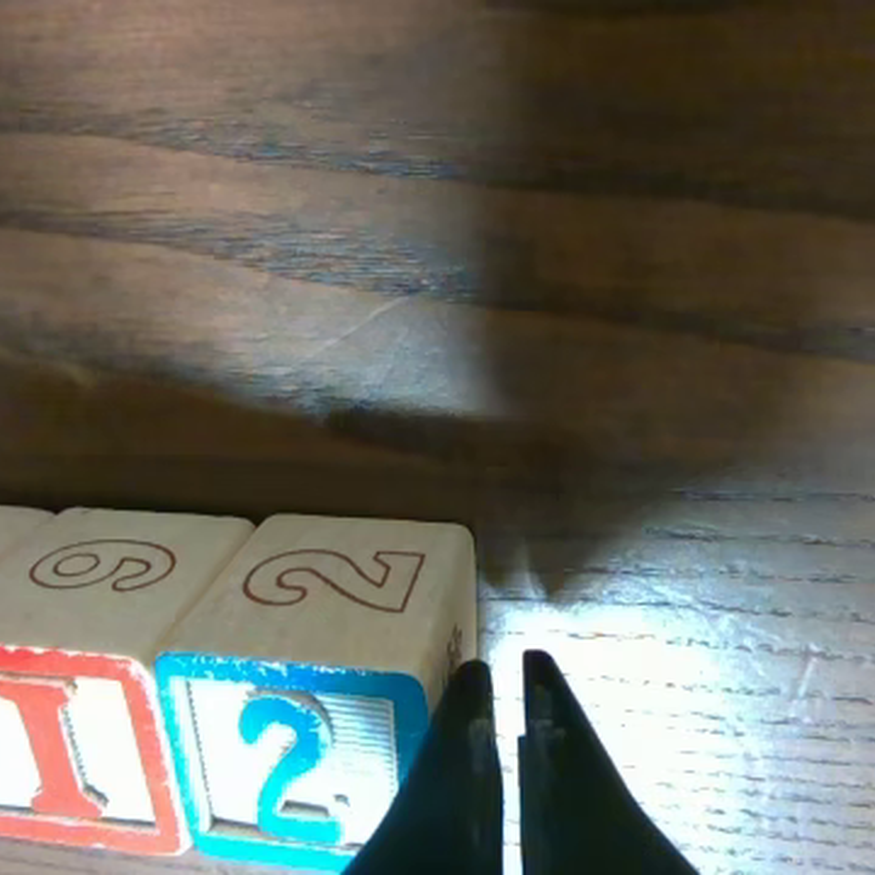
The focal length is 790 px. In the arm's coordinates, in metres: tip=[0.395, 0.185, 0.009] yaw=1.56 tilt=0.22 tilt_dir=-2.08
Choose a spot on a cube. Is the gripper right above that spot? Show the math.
Cube: pixel (35, 652)
Where the gripper would land: (500, 645)
Offset right in the picture ≈ -0.045 m
Offset up in the picture ≈ 0.015 m
Picture right, in the arm's axes = (cos(yaw), sin(yaw)) = (cos(1.56), sin(1.56)) = (0.011, 1.000)
Picture up, in the arm's axes = (-sin(yaw), cos(yaw)) = (-1.000, 0.011)
Move = offset right × picture right + offset up × picture up = -0.045 × (0.011, 1.000) + 0.015 × (-1.000, 0.011) = (-0.015, -0.045) m
Target = tip + move = (0.395, 0.185) + (-0.015, -0.045) = (0.380, 0.140) m
Distance to move = √((-0.015)² + (-0.045)²) = 0.047 m
Lined up (within 0.02 m)? 0.047 ≥ 0.02, so no
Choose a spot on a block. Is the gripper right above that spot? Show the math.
Block: pixel (322, 642)
Where the gripper would land: (500, 645)
Offset right in the picture ≈ -0.014 m
Offset up in the picture ≈ 0.016 m
Picture right, in the arm's axes = (cos(yaw), sin(yaw)) = (cos(1.56), sin(1.56)) = (0.011, 1.000)
Picture up, in the arm's axes = (-sin(yaw), cos(yaw)) = (-1.000, 0.011)
Move = offset right × picture right + offset up × picture up = -0.014 × (0.011, 1.000) + 0.016 × (-1.000, 0.011) = (-0.016, -0.014) m
Target = tip + move = (0.395, 0.185) + (-0.016, -0.014) = (0.379, 0.171) m
Distance to move = √((-0.016)² + (-0.014)²) = 0.021 m
Lined up (within 0.02 m)? 0.021 ≥ 0.02, so no
